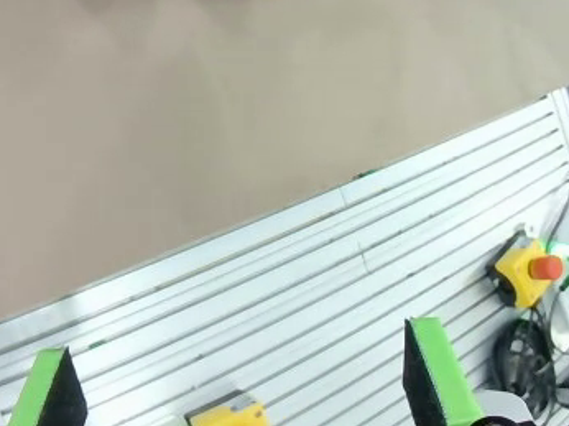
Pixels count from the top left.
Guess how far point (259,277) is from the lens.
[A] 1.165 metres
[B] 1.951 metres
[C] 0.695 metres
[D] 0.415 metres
C
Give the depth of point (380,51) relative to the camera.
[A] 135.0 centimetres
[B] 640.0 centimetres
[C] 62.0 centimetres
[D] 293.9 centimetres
C
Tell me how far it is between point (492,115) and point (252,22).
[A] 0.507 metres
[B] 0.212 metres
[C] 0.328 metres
C
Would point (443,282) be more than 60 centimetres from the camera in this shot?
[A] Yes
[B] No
A
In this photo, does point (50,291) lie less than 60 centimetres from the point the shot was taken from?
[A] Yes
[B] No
A
